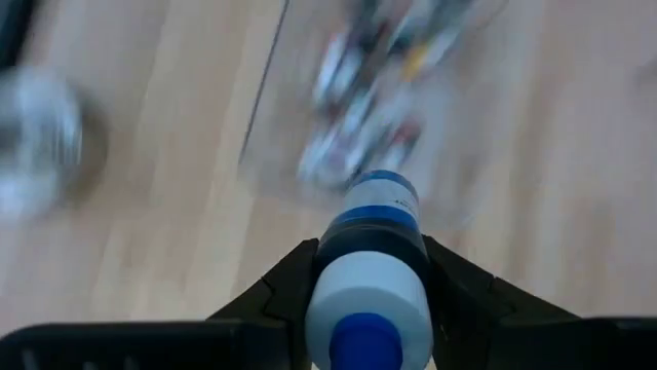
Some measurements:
Q1. What distance is the point at (540, 250) from the camera at (m)? Reply in plain English.
A1. Around 0.284 m.

Q2. How far from the camera would you say the point at (439, 352) is (m)? Reply in plain English.
A2. 0.082 m from the camera.

Q3. Find the distance between the point at (293, 115) and the camera. I need it in m. Reply in plain English.
A3. It's roughly 0.323 m from the lens.

Q4. Looking at this photo, what's the depth of the point at (184, 197) (m)? Reply in plain English.
A4. 0.324 m.

